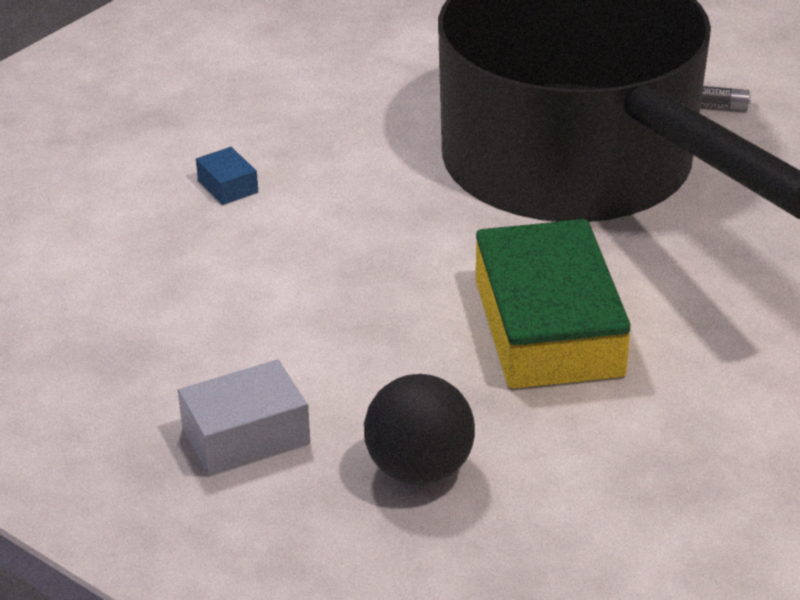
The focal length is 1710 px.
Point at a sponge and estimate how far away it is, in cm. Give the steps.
Position in the image: (551, 304)
Endpoints: (485, 310), (618, 295)
Apparent size = sqrt((618 - 485)^2 + (310 - 295)^2) = 134 px
Real size ≈ 7.7 cm
Distance from the camera = focal length * real size / apparent size = 1710 * 7.7 / 134 = 98.3 cm
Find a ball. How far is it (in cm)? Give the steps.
Position in the image: (419, 429)
Endpoints: (419, 374), (419, 485)
Apparent size = 485 - 374 = 111 px
Real size ≈ 5.5 cm
Distance from the camera = focal length * real size / apparent size = 1710 * 5.5 / 111 = 84.7 cm
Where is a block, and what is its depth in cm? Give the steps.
Position in the image: (244, 417)
Endpoints: (186, 434), (303, 397)
Apparent size = sqrt((303 - 186)^2 + (434 - 397)^2) = 123 px
Real size ≈ 6.5 cm
Distance from the camera = focal length * real size / apparent size = 1710 * 6.5 / 123 = 90.4 cm
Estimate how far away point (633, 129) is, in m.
1.026
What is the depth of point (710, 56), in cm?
122.3
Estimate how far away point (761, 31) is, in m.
1.251
